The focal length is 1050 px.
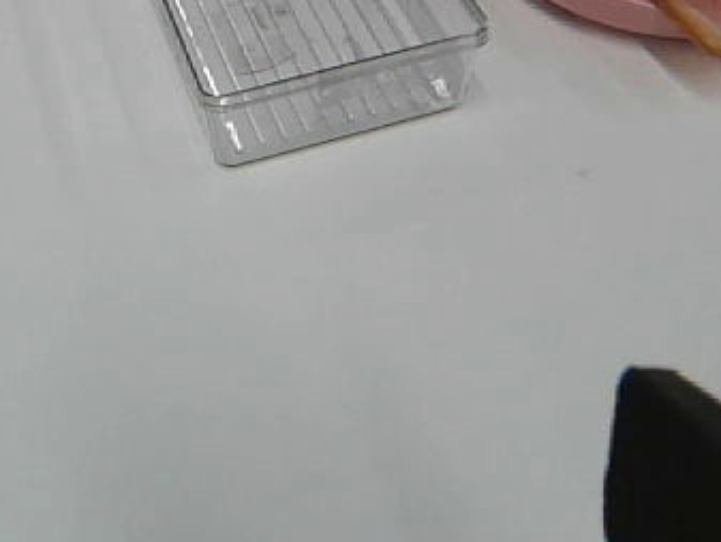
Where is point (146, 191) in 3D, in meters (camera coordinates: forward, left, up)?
(0.461, 0.095, 0.035)

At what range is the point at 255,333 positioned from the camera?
0.422m

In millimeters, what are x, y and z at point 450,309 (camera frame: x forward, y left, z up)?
(433, -36, -15)

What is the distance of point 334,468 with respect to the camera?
390 millimetres

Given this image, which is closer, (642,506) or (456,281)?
(642,506)

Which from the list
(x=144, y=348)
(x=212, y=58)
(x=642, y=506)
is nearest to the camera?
(x=642, y=506)

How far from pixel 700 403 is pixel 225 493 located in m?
0.291

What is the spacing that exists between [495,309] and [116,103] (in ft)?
0.667

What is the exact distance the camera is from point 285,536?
1.229 ft

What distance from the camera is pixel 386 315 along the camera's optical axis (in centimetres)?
42.9

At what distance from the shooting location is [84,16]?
1.731ft

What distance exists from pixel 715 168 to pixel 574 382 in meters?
0.135

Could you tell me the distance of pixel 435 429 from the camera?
1.316ft

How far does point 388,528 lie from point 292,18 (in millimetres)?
270

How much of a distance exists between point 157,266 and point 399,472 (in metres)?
0.132

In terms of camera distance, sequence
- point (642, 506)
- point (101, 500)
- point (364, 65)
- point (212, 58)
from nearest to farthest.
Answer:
point (642, 506) → point (101, 500) → point (364, 65) → point (212, 58)

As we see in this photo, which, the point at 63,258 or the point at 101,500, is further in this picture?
the point at 63,258

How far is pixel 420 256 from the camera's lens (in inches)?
17.62

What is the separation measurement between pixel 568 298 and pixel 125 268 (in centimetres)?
18.2

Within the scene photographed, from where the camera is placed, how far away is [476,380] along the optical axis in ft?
1.359

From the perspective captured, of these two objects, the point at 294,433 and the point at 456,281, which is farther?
the point at 456,281

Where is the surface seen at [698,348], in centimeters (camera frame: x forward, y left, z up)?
(42.8, -13.1, -2.9)

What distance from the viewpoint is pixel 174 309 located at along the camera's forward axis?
1.399 feet
